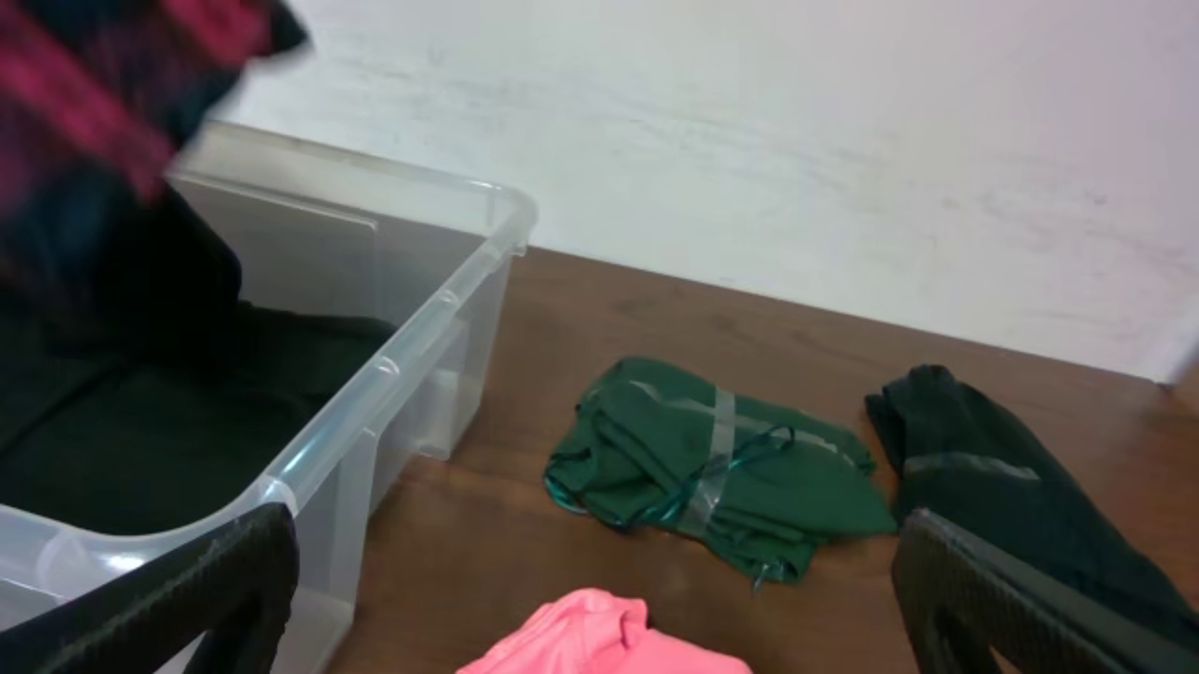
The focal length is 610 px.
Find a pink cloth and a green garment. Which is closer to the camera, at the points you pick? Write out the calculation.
Pink cloth: at (585, 635), depth: about 23.2 cm
Green garment: at (626, 470), depth: about 31.3 cm
Depths: 23.2 < 31.3
Closer to the camera: pink cloth
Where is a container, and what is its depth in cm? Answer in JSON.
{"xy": [364, 234], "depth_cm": 36.4}
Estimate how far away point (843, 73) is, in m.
0.517
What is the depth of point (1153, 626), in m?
0.297
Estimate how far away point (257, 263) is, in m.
0.385
